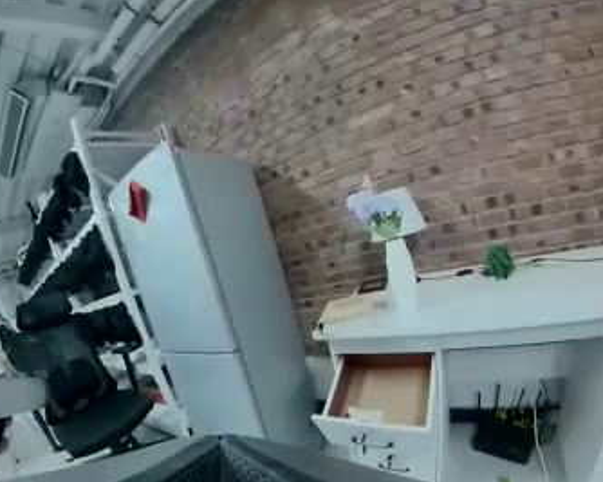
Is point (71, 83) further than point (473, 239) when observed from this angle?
Yes

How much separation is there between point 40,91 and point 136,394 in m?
2.113

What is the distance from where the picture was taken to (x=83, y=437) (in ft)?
2.390

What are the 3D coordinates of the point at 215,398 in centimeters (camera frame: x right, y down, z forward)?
(-34.1, 65.3, 96.9)

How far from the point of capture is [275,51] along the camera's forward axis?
1183 mm

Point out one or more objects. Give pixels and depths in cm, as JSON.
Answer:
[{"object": "drawer", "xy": [381, 390], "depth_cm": 75.3}]

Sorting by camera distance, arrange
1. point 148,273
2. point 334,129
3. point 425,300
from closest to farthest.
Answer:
point 425,300
point 148,273
point 334,129

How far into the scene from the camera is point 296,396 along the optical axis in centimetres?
119.2

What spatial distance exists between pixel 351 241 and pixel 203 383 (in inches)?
35.41

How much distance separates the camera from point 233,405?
0.937m

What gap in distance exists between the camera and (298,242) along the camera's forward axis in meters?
1.338

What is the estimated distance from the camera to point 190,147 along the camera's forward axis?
145.6cm

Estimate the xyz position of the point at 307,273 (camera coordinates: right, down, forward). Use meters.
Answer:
(0.033, 0.158, 1.352)

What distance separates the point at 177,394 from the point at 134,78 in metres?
1.970

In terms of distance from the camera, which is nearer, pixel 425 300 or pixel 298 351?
pixel 425 300

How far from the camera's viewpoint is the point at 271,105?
1.248 meters

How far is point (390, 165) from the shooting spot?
1.127 meters

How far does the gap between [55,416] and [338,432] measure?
138.8 cm
